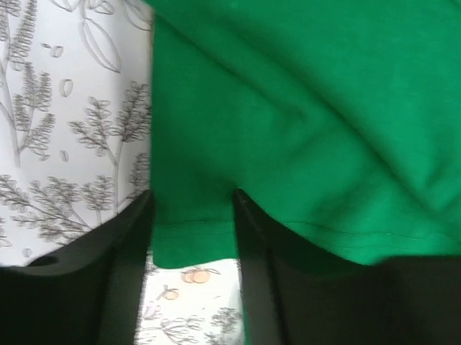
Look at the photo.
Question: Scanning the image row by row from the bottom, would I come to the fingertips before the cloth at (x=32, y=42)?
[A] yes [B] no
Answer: [A]

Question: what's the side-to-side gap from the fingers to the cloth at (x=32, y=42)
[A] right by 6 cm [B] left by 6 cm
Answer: [B]

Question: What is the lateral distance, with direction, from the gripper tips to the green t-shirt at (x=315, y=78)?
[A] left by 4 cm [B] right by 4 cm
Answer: [B]

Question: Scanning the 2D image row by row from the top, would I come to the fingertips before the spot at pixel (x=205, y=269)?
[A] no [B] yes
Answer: [B]

